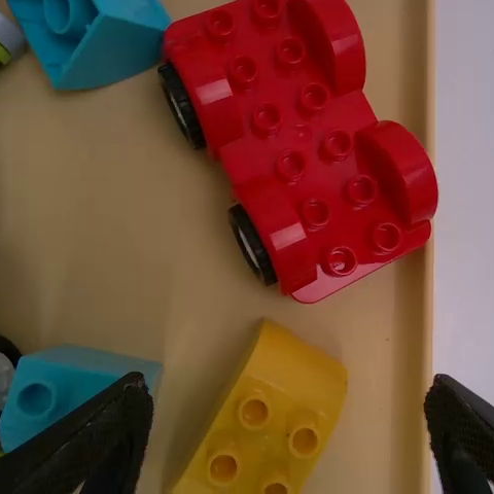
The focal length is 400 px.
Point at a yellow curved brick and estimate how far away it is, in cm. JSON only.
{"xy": [271, 413], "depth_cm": 11.2}
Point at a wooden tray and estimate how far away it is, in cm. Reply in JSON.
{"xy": [420, 310], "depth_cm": 14.1}
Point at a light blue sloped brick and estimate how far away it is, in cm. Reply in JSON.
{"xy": [75, 391], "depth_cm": 9.7}
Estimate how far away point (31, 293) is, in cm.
12.7
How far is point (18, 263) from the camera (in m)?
0.127
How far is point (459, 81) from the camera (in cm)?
15.9
